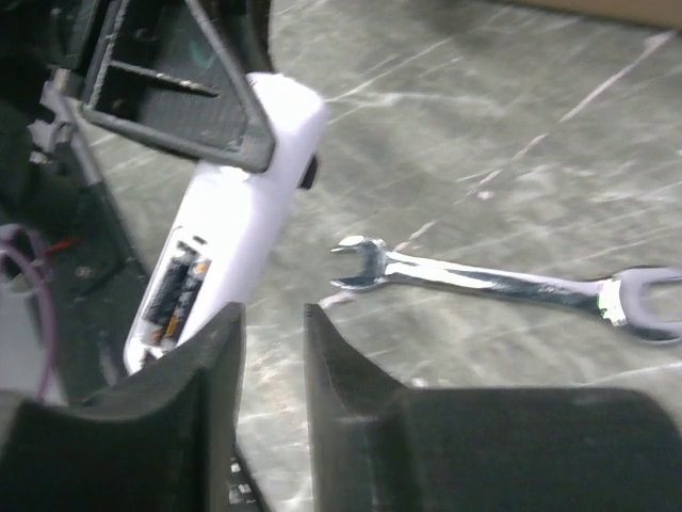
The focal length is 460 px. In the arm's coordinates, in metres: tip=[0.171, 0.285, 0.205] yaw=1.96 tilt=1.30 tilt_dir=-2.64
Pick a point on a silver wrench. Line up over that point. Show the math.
Silver wrench: at (609, 298)
Where the gripper would land: (389, 386)
Gap right in the image ≈ 0.139 m
Gap up in the image ≈ 0.044 m
Image right, in the arm's axes = (cos(yaw), sin(yaw)) = (cos(1.96), sin(1.96)) = (-0.379, 0.925)
Image up, in the arm's axes = (-sin(yaw), cos(yaw)) = (-0.925, -0.379)
Move = gap right × image right + gap up × image up = 0.139 × (-0.379, 0.925) + 0.044 × (-0.925, -0.379) = (-0.093, 0.112) m
Target = tip + move = (0.171, 0.285) + (-0.093, 0.112) = (0.078, 0.397) m
Distance to move = √((-0.093)² + 0.112²) = 0.146 m
Already lined up (within 0.02 m)? 0.146 ≥ 0.02, so no
